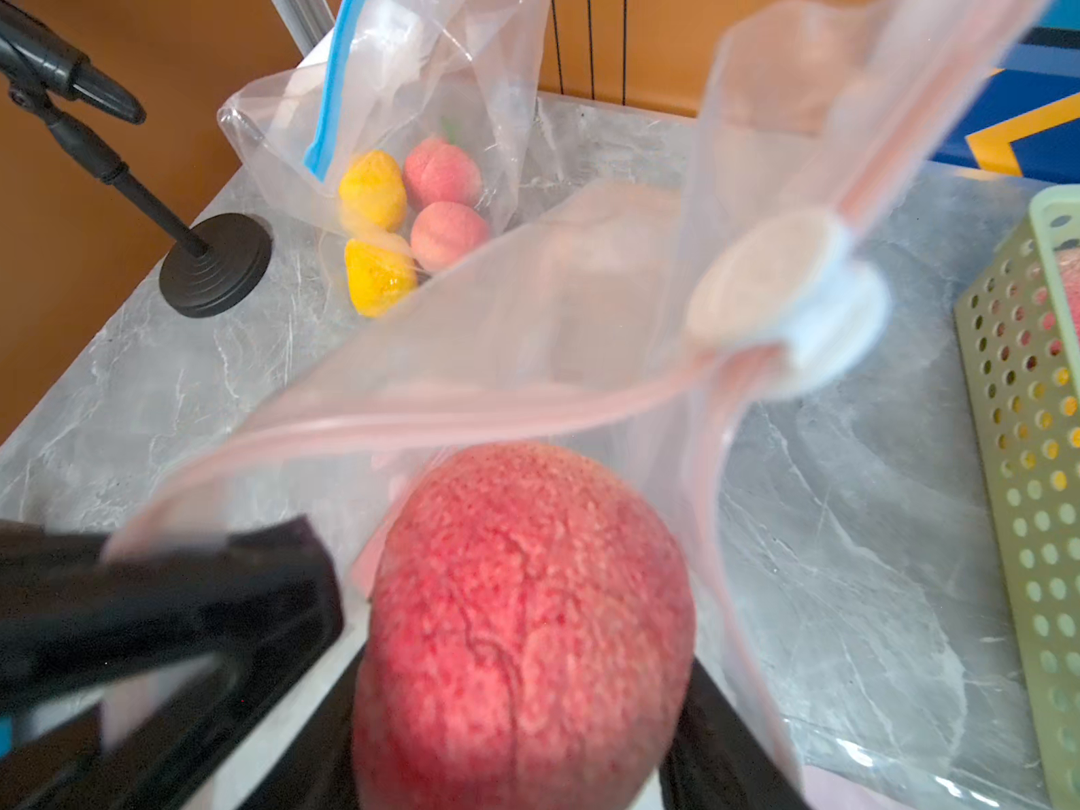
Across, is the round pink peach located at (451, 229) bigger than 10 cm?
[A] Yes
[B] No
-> B
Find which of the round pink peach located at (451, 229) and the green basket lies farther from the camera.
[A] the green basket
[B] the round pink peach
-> B
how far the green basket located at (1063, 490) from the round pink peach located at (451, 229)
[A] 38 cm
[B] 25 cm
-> A
